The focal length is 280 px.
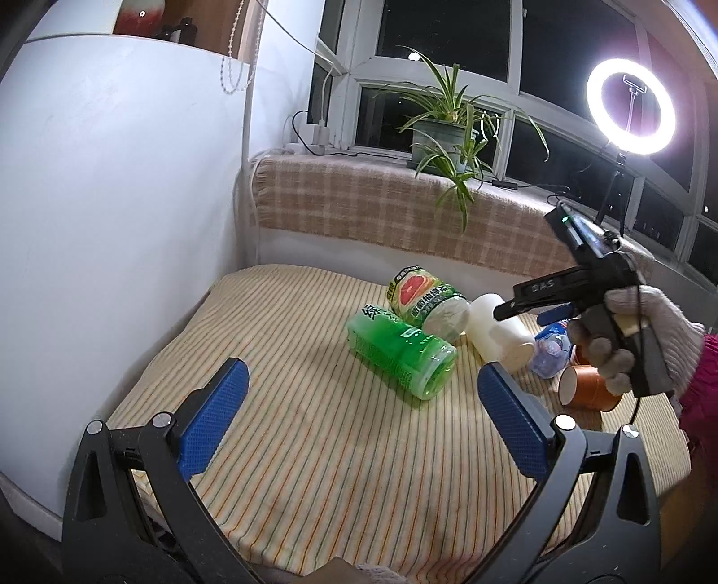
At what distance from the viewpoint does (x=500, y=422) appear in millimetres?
81

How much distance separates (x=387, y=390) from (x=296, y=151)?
1.744 feet

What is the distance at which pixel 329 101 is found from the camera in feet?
3.073

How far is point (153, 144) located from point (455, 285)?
533mm

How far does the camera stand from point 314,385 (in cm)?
27.2

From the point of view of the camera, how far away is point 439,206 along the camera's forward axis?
16.98 inches

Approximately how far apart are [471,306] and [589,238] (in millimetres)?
188

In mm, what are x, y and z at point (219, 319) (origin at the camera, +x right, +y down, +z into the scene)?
(-190, 45, 339)

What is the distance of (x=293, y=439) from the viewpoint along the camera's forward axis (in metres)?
0.214

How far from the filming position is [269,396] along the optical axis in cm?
25.0

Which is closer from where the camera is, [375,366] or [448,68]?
[375,366]

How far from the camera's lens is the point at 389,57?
2.775 feet

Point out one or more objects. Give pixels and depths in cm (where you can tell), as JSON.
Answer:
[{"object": "green bottle", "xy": [399, 354], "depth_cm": 26.4}, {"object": "white wall", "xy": [112, 202]}, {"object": "checked sill", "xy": [382, 207], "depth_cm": 45.0}]

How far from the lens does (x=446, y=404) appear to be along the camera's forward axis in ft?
0.884

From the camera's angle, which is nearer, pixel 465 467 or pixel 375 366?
pixel 465 467

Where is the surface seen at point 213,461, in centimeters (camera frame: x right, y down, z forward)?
(-12.4, 14.8, 17.5)

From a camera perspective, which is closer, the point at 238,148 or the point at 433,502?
the point at 433,502

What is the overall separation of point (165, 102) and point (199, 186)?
0.150 meters
